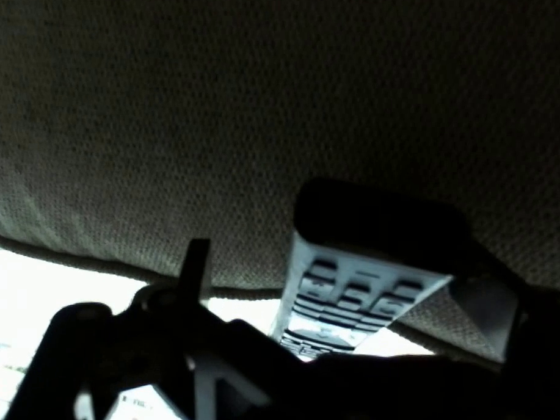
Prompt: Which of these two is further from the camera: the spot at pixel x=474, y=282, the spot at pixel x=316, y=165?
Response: The spot at pixel x=316, y=165.

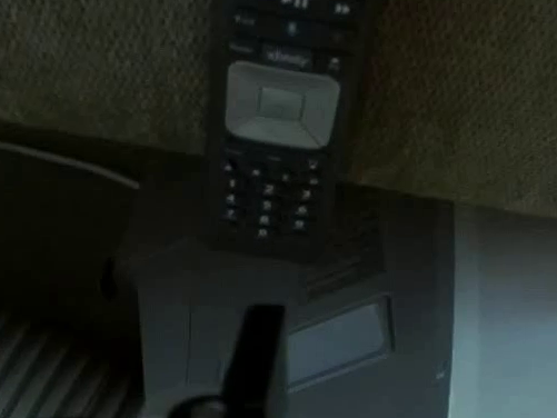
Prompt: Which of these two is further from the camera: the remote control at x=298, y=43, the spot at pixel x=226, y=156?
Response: The spot at pixel x=226, y=156.

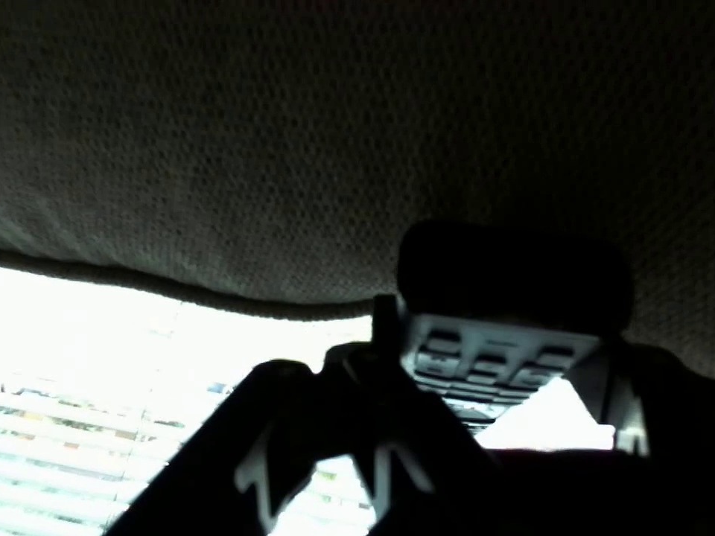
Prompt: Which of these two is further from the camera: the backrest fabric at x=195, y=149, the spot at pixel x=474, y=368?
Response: The backrest fabric at x=195, y=149.

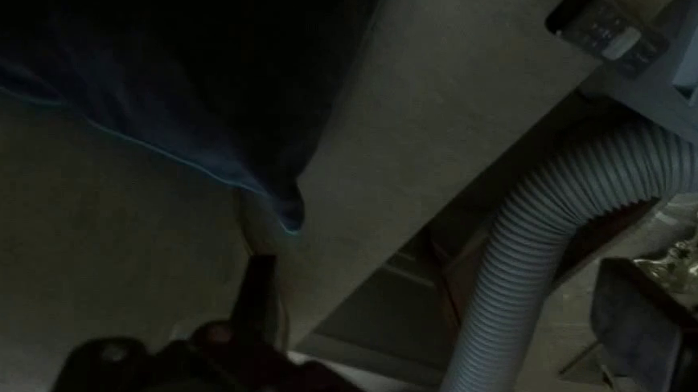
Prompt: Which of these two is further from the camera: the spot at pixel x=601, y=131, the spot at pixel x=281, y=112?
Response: The spot at pixel x=601, y=131.

